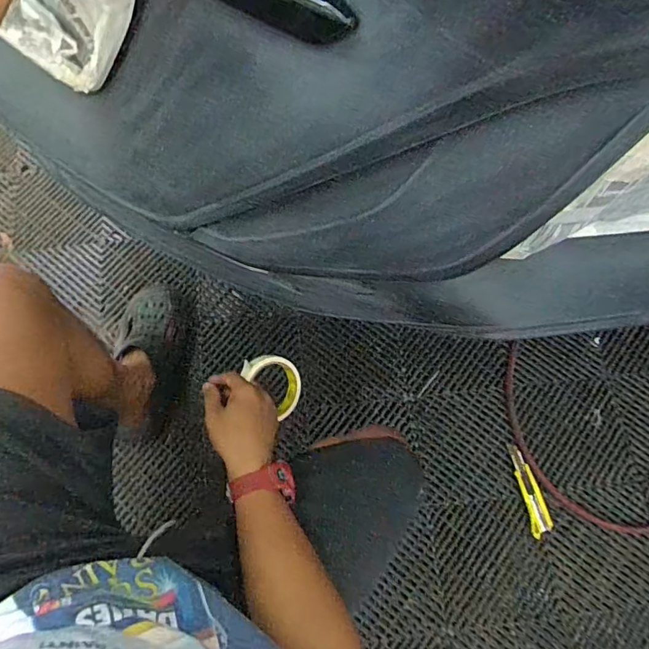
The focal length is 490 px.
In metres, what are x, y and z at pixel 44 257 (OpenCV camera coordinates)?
(-0.604, -0.144, 1.049)

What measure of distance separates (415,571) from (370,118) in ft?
2.659

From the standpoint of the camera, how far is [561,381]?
0.953 m

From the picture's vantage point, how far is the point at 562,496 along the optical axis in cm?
89.2

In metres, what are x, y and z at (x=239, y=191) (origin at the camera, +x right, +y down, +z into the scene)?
(-0.066, -0.103, 0.377)

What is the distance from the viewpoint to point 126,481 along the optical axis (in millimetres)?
895

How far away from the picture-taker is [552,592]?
832mm

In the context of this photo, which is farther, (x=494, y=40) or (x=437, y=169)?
(x=437, y=169)

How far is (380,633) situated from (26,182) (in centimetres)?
116.0

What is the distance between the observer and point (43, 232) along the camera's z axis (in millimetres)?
1068

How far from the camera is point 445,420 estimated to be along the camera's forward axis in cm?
93.2

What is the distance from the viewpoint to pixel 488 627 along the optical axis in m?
0.818

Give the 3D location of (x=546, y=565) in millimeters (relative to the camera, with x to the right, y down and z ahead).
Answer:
(387, 420, 846)

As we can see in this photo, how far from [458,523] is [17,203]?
1.135 metres

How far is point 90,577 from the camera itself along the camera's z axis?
45.9 cm

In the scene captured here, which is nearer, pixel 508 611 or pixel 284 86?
pixel 284 86

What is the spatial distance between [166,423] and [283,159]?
0.730 meters

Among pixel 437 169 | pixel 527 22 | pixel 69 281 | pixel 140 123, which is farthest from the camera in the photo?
pixel 69 281

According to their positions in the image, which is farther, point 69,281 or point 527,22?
point 69,281

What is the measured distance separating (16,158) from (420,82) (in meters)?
1.165

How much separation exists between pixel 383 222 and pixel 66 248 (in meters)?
0.944

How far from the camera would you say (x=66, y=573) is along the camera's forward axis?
461 mm

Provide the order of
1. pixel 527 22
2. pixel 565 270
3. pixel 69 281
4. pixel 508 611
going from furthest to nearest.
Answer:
pixel 69 281
pixel 508 611
pixel 565 270
pixel 527 22
